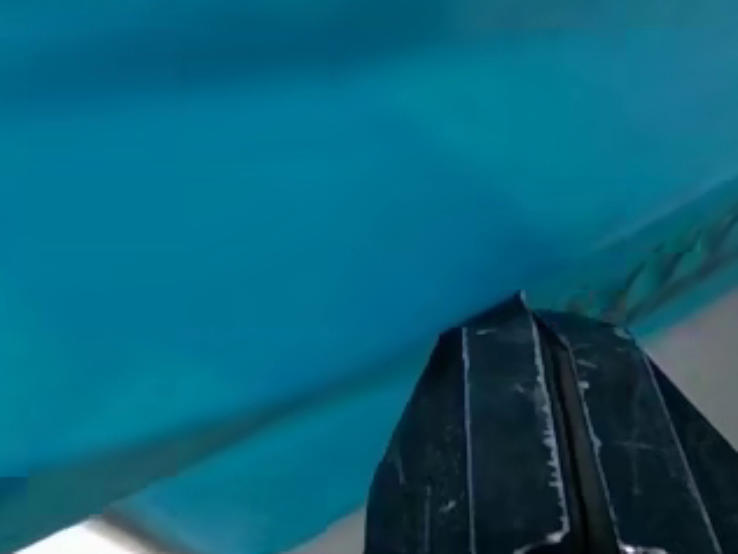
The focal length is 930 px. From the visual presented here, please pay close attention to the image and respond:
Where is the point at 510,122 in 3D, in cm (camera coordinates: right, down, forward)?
(1.1, -1.2, 7.3)

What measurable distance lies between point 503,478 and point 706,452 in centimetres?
1.6

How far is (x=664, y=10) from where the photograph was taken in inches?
2.88

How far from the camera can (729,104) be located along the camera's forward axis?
0.085 metres

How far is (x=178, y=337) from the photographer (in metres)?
0.075

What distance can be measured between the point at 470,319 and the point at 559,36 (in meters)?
0.029

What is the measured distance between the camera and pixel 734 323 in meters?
0.143

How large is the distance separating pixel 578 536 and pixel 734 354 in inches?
3.52

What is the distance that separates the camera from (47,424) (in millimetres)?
75

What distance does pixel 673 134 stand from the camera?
83 millimetres

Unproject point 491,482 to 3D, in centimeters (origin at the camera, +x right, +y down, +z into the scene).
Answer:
(0.9, 1.5, 6.5)

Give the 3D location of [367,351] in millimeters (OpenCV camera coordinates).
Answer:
(0, 7, 86)

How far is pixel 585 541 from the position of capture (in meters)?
0.063

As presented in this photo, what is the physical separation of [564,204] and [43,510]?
5.3cm

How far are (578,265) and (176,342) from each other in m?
0.041

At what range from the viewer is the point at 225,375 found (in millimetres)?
80

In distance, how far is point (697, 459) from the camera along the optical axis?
0.218 ft
